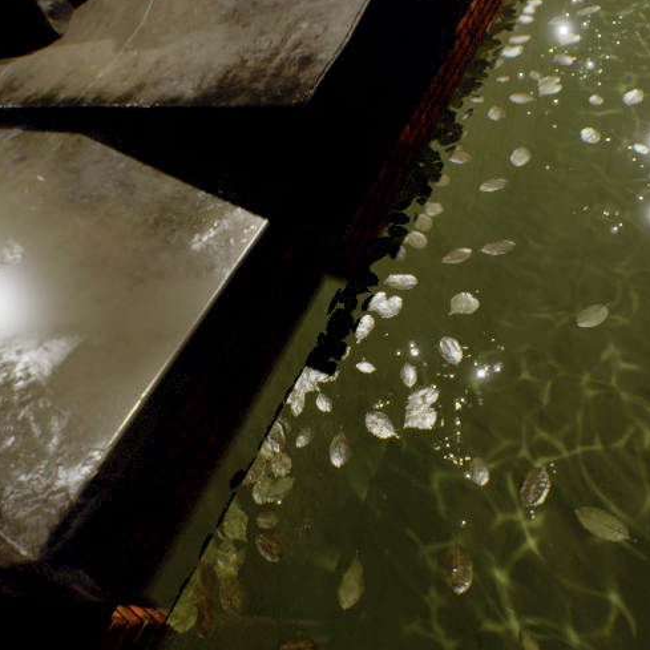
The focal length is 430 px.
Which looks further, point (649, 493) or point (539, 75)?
point (649, 493)

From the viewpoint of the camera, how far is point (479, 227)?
548cm

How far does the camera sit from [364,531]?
14.9 feet

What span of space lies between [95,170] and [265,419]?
160cm

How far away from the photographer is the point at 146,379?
4.97ft

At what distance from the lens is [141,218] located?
1.89 m

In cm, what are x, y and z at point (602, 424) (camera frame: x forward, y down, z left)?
(535, 116, -325)

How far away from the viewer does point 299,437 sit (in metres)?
2.02

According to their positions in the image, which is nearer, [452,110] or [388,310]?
[388,310]

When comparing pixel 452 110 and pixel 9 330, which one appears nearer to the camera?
pixel 9 330

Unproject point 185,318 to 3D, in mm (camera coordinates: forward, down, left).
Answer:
(1630, -28, 552)

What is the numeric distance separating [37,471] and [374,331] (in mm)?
2166

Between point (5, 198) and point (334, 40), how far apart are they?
1745mm

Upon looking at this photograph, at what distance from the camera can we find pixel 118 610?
1558mm

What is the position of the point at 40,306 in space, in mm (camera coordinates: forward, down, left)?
(1678, -78, 1186)

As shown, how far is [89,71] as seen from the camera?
2302mm

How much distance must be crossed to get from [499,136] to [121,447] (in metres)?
5.30

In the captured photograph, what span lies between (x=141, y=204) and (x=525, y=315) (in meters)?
5.41

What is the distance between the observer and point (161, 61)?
206 cm

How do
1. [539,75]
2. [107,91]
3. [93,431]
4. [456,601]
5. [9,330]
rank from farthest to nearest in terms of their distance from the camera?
1. [456,601]
2. [539,75]
3. [107,91]
4. [9,330]
5. [93,431]

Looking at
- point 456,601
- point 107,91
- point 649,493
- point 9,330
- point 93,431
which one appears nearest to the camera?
point 93,431

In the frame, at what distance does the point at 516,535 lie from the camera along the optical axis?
15.8ft

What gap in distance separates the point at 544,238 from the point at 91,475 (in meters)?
6.80
